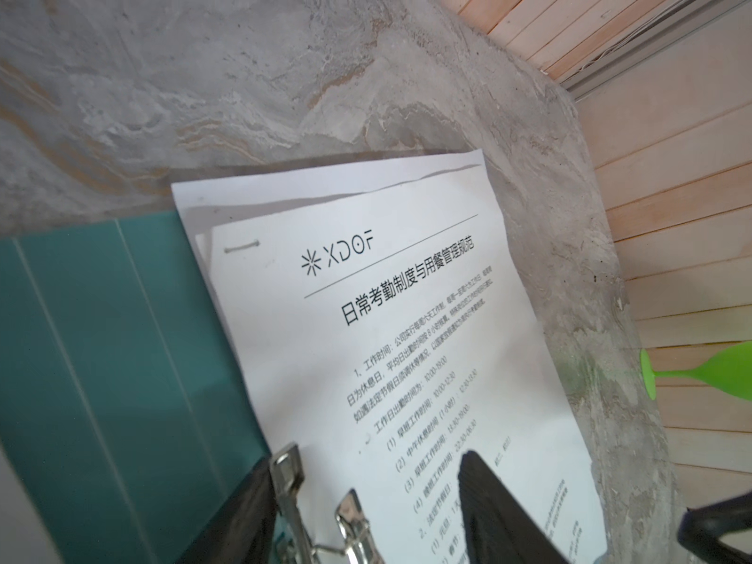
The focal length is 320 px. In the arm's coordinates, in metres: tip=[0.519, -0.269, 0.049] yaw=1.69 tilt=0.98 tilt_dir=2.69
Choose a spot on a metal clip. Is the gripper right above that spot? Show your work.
Metal clip: pixel (353, 525)
Going straight down, the gripper lands at: (315, 460)
Error right in the image: about 0.017 m
Error up in the image: about -0.022 m
Image right, in the arm's axes = (cos(yaw), sin(yaw)) = (cos(1.69), sin(1.69)) = (-0.119, 0.993)
Image up, in the arm's axes = (-sin(yaw), cos(yaw)) = (-0.993, -0.119)
Move = error right * image right + error up * image up = 0.017 * (-0.119, 0.993) + (-0.022) * (-0.993, -0.119) = (0.020, 0.019) m
New position = tip + move = (0.519, -0.269) + (0.020, 0.019) = (0.539, -0.250) m
Distance to move = sqrt(0.020^2 + 0.019^2) = 0.028 m
Lined up (within 0.02 m)? 0.028 >= 0.02, so no
